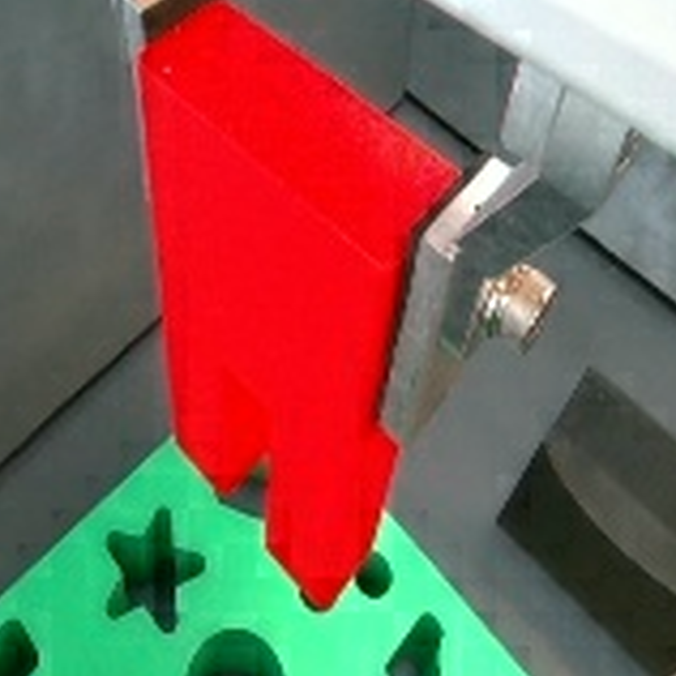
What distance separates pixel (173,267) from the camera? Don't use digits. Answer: Sixteen centimetres
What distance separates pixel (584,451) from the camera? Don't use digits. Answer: Forty-nine centimetres
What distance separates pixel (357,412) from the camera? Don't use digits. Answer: Fourteen centimetres
